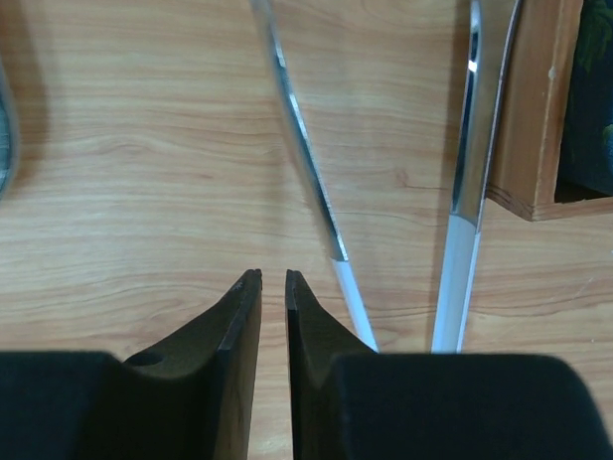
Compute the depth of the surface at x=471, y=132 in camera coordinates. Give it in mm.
Approximately 178mm.
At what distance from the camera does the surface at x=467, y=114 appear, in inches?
6.9in.
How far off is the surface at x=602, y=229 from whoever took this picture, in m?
It's about 0.209m away.
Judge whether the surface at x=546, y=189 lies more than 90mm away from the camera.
Yes
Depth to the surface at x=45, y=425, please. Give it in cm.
About 3.0cm from the camera.
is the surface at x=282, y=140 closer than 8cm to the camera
No
